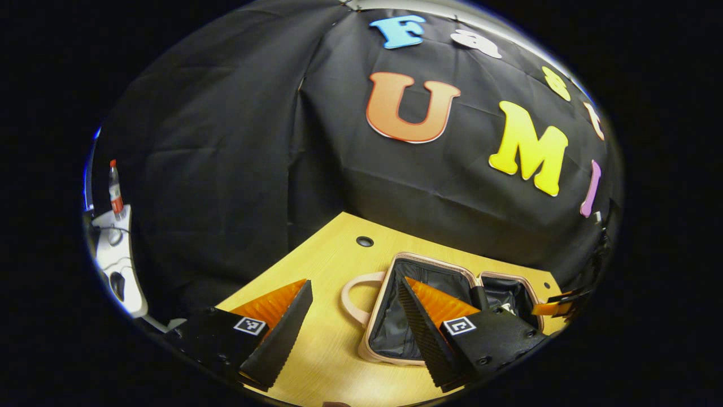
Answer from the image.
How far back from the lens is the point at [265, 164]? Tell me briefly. Looking through the camera, the point at [265, 164] is about 52.5 centimeters away.
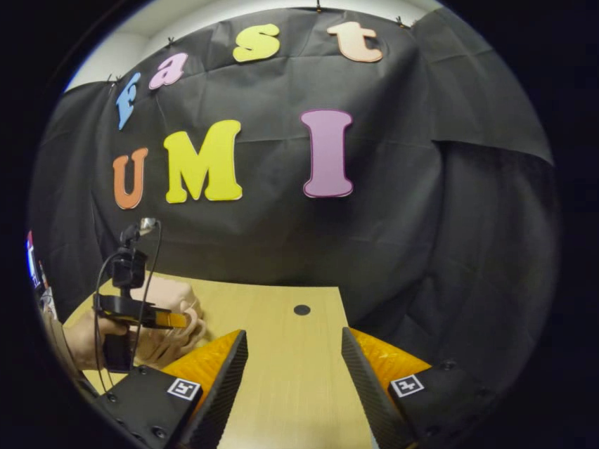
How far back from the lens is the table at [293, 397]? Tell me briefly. Looking through the camera, the table at [293, 397] is about 37.0 centimeters away.
